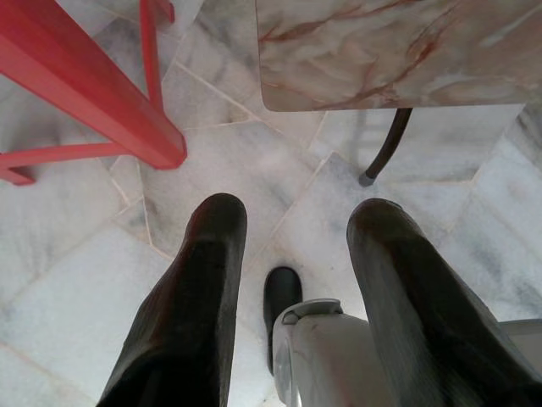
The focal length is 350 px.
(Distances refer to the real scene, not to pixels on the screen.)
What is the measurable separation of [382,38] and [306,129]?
417 mm

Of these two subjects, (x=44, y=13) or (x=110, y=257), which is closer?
(x=44, y=13)

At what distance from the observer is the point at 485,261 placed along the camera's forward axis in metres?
0.656

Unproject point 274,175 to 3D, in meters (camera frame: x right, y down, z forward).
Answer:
(0.005, -0.051, 0.661)

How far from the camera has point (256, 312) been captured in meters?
0.636

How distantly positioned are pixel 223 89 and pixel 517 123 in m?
0.586

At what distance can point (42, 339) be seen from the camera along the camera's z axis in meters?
0.630

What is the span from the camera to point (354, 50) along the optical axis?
0.872 ft

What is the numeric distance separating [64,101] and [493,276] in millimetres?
746

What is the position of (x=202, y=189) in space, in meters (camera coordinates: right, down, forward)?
(-0.132, -0.024, 0.657)

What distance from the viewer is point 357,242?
96mm

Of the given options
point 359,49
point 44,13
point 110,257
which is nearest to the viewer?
point 359,49

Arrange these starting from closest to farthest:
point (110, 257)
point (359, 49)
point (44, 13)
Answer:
point (359, 49) < point (44, 13) < point (110, 257)

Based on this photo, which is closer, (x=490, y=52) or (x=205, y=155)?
(x=490, y=52)

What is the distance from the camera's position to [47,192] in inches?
25.64

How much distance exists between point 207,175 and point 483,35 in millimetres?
499

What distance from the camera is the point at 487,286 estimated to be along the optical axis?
2.139 feet

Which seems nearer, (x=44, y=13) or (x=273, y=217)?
(x=44, y=13)

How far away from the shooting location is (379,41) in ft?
0.837

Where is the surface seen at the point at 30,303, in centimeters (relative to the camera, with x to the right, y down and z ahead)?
(-44.6, 18.8, 63.5)

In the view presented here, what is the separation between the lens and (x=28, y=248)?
2.109 feet

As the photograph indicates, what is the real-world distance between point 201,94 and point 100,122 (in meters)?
0.288

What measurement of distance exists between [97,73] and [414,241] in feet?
1.345
